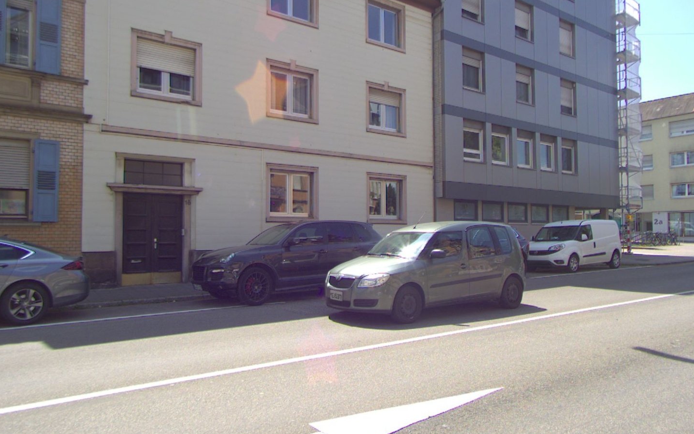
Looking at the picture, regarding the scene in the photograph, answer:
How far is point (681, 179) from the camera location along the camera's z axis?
4957 centimetres

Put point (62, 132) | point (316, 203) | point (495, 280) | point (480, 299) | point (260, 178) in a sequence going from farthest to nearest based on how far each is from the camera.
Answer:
point (316, 203) > point (260, 178) > point (62, 132) > point (480, 299) > point (495, 280)

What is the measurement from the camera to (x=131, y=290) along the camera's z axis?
10490 mm

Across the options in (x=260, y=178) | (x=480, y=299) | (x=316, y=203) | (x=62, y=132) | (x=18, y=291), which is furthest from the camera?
(x=316, y=203)

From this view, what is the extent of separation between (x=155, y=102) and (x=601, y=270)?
48.6 feet

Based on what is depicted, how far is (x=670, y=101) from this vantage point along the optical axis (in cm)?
5428

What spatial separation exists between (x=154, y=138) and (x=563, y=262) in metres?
13.7

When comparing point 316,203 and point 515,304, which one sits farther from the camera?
point 316,203

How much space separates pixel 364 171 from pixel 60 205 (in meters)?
9.42

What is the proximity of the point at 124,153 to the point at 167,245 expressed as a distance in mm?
2563

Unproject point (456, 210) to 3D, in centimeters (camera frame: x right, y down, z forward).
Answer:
(433, -25, 1937)

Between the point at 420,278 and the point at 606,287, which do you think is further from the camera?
the point at 606,287

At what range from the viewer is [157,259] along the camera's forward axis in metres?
12.3

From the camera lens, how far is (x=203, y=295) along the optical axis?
10.4 meters

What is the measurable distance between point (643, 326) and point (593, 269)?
34.0ft

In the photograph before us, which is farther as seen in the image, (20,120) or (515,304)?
(20,120)

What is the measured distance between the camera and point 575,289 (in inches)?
446

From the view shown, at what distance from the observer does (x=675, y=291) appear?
37.0ft

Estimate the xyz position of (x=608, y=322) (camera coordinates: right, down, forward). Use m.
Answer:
(3.94, 1.53, 7.55)

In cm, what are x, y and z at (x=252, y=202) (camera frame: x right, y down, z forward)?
(-278, -40, 1378)

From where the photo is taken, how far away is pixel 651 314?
26.7 ft

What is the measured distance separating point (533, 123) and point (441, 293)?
16.4 m

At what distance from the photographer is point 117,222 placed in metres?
11.6
